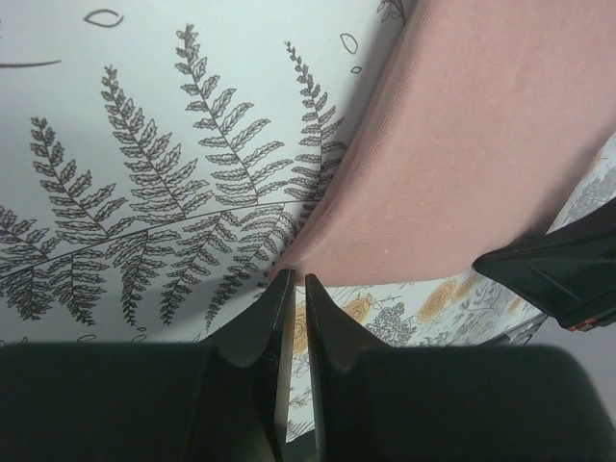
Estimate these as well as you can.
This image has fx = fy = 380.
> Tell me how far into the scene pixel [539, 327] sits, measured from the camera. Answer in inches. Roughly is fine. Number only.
28
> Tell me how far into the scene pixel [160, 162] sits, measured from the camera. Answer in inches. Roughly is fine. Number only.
4
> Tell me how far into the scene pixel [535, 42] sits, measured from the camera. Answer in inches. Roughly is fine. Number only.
6
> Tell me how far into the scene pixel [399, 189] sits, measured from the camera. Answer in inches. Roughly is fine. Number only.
6
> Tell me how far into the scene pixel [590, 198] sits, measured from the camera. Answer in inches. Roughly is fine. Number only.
16
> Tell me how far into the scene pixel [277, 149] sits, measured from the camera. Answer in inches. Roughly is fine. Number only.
5
